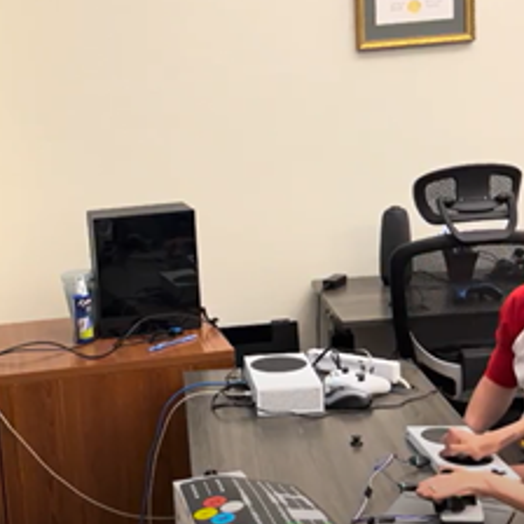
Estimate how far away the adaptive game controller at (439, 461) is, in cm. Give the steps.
Edge pixels: (405, 428), (520, 478)
True size ≈ 23.3 cm
Apparent size = √((520 − 405)² + (478 − 428)²) = 125 px
Focal length ≈ 940 px
Depth = focal length × true size ÷ apparent size = 940 × 23.3 ÷ 125 = 175.2 cm
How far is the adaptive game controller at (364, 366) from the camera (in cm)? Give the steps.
Edge pixels: (307, 356), (401, 373)
True size ≈ 22.3 cm
Apparent size = √((401 − 307)² + (373 − 356)²) = 96 px
Depth = focal length × true size ÷ apparent size = 940 × 22.3 ÷ 96 = 218.4 cm
